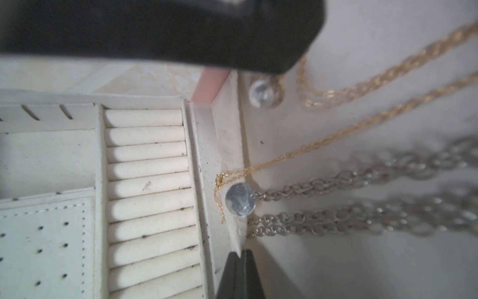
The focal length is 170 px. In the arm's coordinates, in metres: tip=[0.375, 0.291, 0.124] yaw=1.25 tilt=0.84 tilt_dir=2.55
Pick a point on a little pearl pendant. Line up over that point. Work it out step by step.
Little pearl pendant: at (239, 195)
Where the gripper would land: (226, 247)
Gap right in the picture: about -0.002 m
Gap up in the picture: about 0.029 m
Picture right, in the arm's axes = (cos(yaw), sin(yaw)) = (cos(1.25), sin(1.25)) = (0.315, 0.949)
Picture up, in the arm's axes = (-sin(yaw), cos(yaw)) = (-0.949, 0.315)
Move = gap right * picture right + gap up * picture up = -0.002 * (0.315, 0.949) + 0.029 * (-0.949, 0.315) = (-0.028, 0.007) m
Goal = tip + move = (0.375, 0.291) + (-0.028, 0.007) = (0.347, 0.298) m
Distance to move = sqrt((-0.028)^2 + 0.007^2) = 0.029 m
Lined up before the move (within 0.02 m)? 0.029 >= 0.02, so no
